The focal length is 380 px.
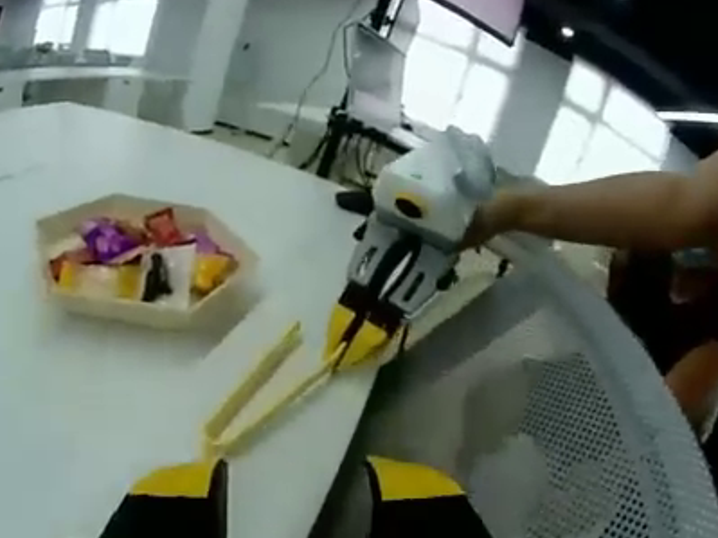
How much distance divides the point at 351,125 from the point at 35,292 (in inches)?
28.66

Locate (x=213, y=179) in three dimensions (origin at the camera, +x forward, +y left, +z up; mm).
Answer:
(582, 235, 152)

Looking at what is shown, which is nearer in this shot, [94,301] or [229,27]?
[94,301]

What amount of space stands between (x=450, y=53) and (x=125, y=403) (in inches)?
188.80

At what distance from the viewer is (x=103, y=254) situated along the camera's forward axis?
0.257 meters

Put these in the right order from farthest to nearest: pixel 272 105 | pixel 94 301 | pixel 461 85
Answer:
pixel 461 85, pixel 272 105, pixel 94 301

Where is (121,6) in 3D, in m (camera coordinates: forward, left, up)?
(3.718, 3.181, 3.954)

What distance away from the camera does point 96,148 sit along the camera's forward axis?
55.3 centimetres

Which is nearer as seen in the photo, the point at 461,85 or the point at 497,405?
the point at 497,405

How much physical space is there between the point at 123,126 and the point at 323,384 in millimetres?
831

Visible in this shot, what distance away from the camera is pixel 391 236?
0.315m

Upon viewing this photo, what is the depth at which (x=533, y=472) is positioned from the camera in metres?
0.171

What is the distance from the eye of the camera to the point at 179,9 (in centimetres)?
317.6

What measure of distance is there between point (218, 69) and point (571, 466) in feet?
15.443

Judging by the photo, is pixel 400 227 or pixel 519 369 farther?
pixel 400 227

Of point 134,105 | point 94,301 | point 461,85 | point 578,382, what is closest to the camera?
point 578,382

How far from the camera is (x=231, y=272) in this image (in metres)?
0.329

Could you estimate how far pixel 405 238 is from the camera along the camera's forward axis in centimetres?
31.4

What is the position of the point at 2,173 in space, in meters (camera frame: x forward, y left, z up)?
(0.361, 0.510, 0.158)

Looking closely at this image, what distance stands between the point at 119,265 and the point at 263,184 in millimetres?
403

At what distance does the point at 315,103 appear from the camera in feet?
14.408

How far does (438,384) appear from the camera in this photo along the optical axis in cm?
28.4

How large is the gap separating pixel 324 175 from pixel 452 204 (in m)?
0.821
